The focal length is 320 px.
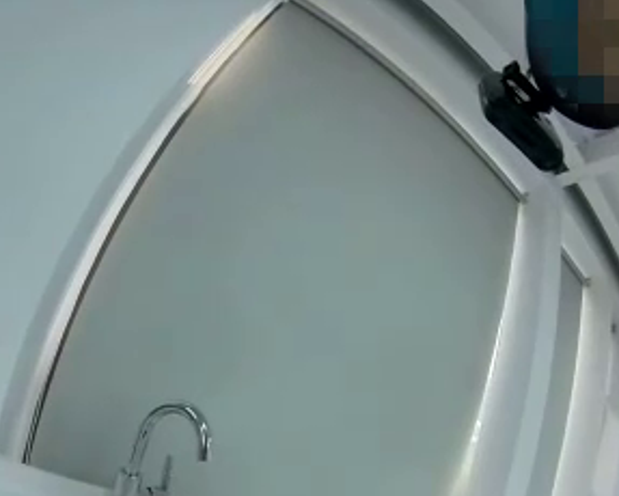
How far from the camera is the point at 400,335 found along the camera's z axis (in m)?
1.103

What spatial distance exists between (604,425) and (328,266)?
273.4cm

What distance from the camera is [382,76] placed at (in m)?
1.469

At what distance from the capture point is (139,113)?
2.388ft

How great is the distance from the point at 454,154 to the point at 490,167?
0.339 m

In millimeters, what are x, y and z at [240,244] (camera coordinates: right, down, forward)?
(-192, -13, 930)

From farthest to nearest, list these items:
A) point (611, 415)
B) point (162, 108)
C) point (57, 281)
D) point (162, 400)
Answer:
point (611, 415), point (162, 108), point (162, 400), point (57, 281)

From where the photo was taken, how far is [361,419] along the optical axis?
36.83 inches

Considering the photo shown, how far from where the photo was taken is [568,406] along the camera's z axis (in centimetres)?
163.3

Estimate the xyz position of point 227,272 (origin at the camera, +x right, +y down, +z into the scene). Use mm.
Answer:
(-222, 62, 888)

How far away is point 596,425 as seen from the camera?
1.478 meters

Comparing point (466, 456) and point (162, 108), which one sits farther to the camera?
point (466, 456)

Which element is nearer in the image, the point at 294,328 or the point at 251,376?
the point at 251,376

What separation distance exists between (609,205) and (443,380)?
176.4cm

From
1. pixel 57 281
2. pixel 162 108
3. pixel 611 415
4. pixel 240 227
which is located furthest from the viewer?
pixel 611 415

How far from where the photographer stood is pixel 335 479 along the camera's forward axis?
82.8 cm

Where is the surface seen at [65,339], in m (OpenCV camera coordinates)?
(-0.577, 0.175, 0.658)

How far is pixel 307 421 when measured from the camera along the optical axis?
85.1 cm

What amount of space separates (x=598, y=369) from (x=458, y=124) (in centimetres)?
193.3

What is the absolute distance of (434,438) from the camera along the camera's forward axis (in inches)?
41.55

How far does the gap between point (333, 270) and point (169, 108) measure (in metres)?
0.661

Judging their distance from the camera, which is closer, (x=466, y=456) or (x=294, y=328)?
(x=294, y=328)

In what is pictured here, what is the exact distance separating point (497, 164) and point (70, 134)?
74.36 inches
